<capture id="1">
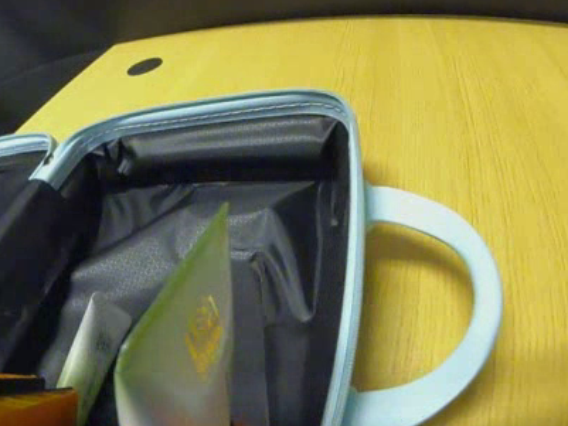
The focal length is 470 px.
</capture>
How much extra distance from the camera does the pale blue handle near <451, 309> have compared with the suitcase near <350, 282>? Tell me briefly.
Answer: Roughly 6.5 centimeters farther from the camera.
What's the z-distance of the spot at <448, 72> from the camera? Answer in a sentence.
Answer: The depth is 49.8 centimeters.
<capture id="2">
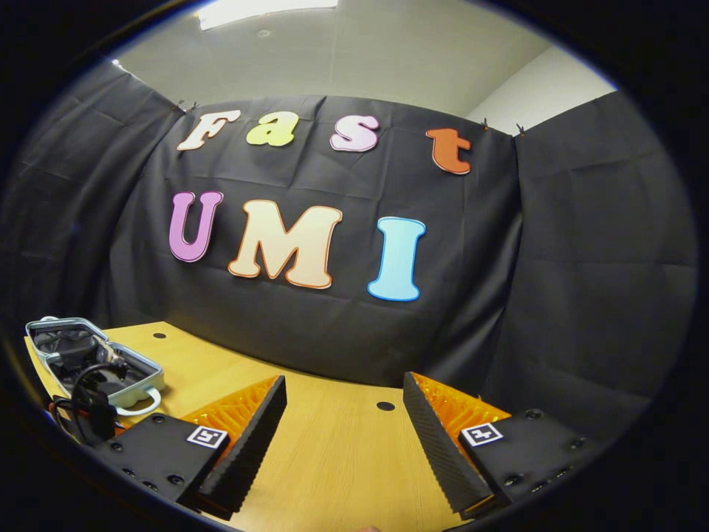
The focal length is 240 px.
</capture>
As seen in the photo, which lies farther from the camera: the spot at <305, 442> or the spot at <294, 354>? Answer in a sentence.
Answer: The farther one is the spot at <294, 354>.
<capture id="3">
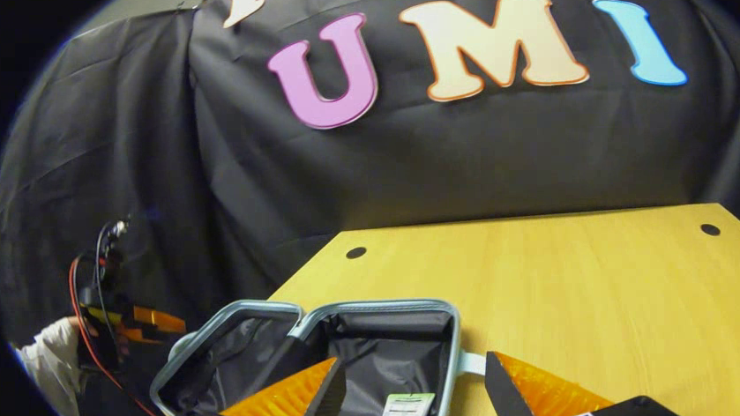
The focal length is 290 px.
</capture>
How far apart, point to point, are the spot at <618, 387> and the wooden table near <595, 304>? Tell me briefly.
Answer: Looks like 17.0 centimeters.
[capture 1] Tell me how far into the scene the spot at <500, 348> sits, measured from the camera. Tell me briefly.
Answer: 25.2 centimeters, roughly.
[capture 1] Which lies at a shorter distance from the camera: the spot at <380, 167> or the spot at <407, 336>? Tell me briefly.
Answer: The spot at <407, 336>.
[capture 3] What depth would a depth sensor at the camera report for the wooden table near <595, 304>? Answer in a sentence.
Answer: Its depth is about 30.3 centimeters.
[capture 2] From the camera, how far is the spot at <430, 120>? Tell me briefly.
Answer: Maybe 81.0 centimeters.
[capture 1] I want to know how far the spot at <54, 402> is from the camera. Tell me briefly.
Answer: Depth: 17.8 centimeters.
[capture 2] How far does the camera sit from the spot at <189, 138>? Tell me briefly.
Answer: Approximately 80.3 centimeters.
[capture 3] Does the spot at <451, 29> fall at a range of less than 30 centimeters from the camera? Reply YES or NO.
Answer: NO
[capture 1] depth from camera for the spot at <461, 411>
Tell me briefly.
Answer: 22.6 centimeters.
